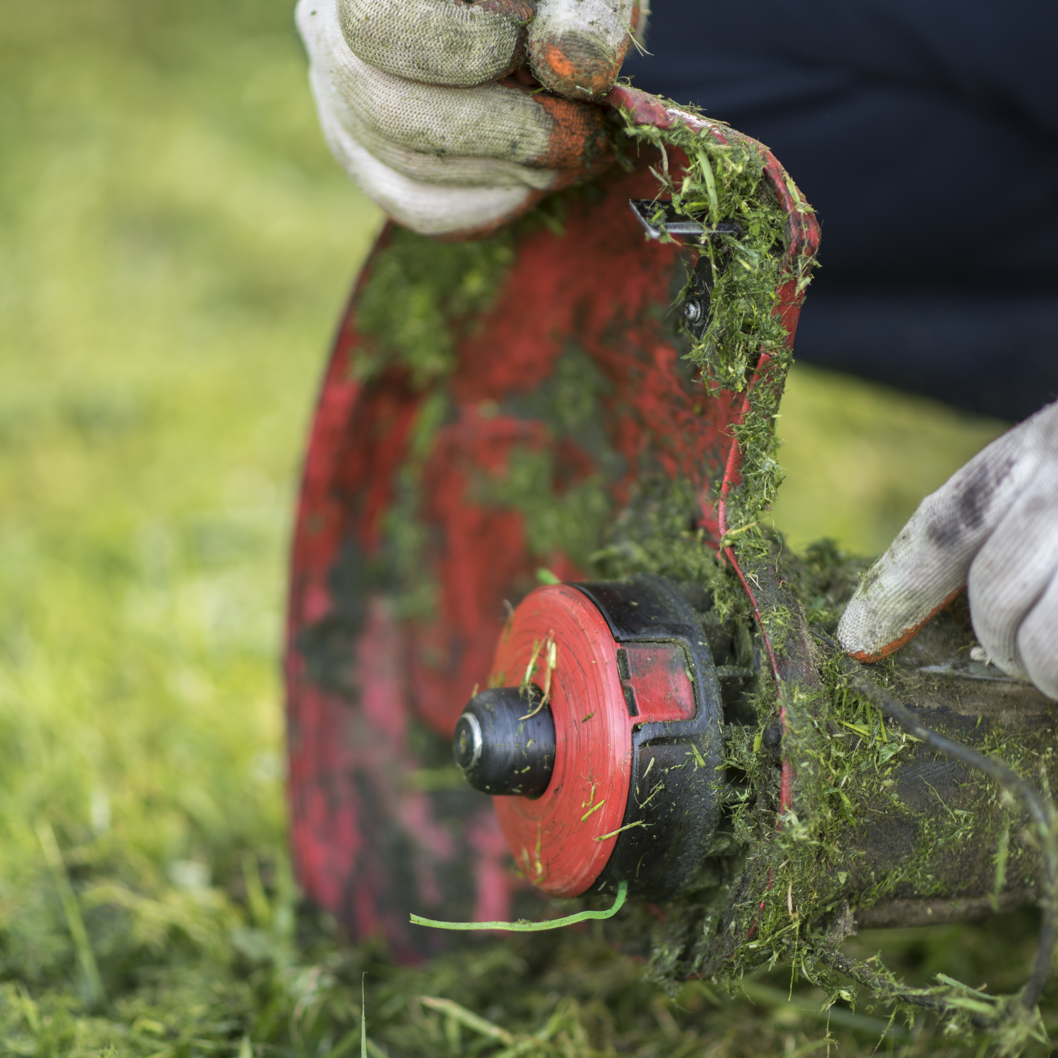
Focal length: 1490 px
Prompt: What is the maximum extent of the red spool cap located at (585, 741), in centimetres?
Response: Roughly 10cm at its longest.

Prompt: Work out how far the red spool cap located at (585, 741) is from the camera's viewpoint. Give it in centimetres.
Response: Roughly 48cm.

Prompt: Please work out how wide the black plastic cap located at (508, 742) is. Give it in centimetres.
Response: Close to 4cm.

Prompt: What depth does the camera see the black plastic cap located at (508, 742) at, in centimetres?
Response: 49cm.

